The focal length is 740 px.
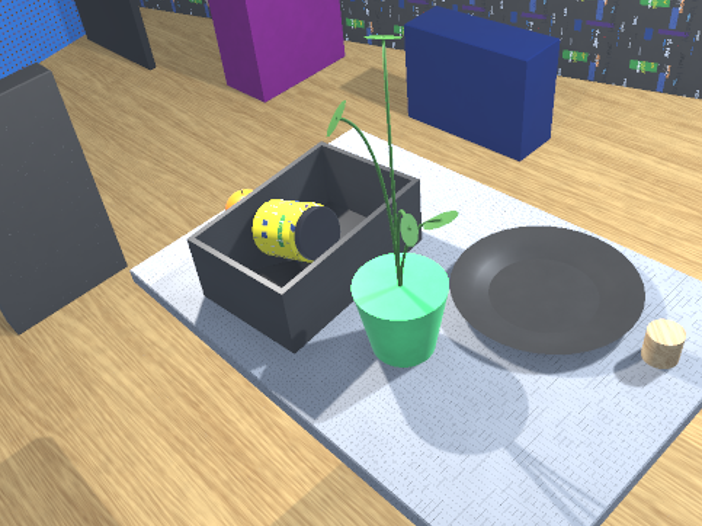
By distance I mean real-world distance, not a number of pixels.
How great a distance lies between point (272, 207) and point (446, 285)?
0.315 meters

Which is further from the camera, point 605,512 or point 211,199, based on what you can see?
point 211,199

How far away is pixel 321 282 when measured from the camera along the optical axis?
40.88 inches

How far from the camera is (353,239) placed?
105.8 centimetres

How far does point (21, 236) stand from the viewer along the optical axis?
2261 millimetres

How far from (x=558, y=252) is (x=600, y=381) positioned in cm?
23.7

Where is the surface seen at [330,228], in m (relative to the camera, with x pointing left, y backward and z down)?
(0.031, -1.115, -0.051)

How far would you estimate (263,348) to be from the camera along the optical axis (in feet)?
3.512

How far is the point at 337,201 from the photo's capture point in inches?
50.81

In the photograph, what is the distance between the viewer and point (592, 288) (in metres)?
1.098

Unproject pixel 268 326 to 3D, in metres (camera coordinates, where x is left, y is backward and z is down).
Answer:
(0.119, -1.063, 0.091)

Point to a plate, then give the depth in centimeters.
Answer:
(547,289), 110.3 centimeters

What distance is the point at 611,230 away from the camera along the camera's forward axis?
254.9 centimetres

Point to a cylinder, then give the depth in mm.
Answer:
(663, 343), 963 mm

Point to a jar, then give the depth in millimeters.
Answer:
(295, 230), 1081 millimeters

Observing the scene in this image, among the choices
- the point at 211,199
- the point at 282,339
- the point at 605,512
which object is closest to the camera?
the point at 605,512

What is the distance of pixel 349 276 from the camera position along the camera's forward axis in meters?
1.089

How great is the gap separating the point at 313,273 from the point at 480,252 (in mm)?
285

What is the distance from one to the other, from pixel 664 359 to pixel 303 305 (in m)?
0.460
